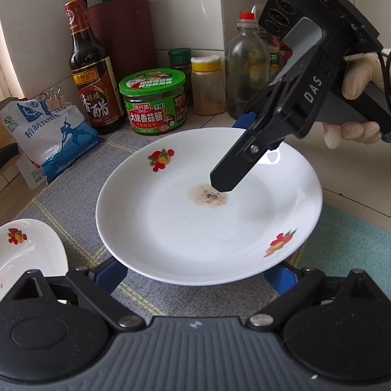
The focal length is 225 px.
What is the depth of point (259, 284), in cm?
16.7
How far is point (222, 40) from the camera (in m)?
0.30
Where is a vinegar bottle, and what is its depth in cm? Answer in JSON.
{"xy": [93, 69], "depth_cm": 26.8}
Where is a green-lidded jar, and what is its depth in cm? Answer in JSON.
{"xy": [153, 102], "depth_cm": 28.7}
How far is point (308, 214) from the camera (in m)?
0.14
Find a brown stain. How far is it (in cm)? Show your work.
Pixel: (207, 195)
Edge pixels: (187, 192), (227, 198)
Size in pixels = √((227 − 187)² + (198 − 192)²) = 40 px
True size ≈ 3.6 cm
Depth = focal length × true size ÷ size in pixels = 225 × 3.6 ÷ 40 = 20.2 cm
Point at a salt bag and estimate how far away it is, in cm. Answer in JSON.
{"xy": [51, 135], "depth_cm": 26.9}
